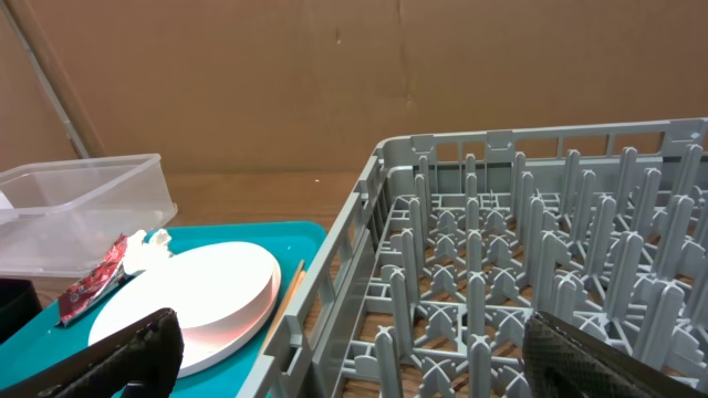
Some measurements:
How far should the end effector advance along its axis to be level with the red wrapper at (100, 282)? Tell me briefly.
0.266 m ahead.

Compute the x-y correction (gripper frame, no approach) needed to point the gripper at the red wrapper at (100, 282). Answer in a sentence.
The gripper should go 0.297 m to the left and 0.194 m down.

